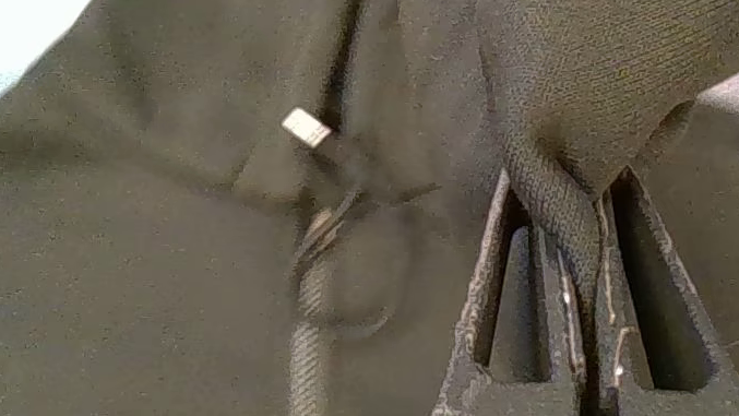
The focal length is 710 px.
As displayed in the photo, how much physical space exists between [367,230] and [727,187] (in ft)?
0.50

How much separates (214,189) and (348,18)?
0.315ft

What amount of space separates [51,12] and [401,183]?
213mm

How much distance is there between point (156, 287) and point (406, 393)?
120mm

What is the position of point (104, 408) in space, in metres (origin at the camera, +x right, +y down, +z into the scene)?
(-0.108, 0.084, 0.319)

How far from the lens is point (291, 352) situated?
0.30 m

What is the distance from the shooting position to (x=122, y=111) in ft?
1.11

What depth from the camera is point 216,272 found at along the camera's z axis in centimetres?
32.1

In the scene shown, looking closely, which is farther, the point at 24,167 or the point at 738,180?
the point at 24,167

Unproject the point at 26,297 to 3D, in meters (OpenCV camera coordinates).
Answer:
(-0.148, 0.039, 0.341)

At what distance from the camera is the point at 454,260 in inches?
11.56

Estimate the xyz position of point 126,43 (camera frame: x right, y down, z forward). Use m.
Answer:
(-0.109, -0.076, 0.345)

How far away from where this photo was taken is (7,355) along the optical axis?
33.6cm

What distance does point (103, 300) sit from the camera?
33.1cm

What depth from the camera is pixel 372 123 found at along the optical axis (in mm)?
307

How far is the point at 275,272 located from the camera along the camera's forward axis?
31.4 centimetres

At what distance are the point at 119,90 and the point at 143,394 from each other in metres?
0.14

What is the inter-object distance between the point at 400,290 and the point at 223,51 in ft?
0.45

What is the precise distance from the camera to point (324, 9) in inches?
12.36
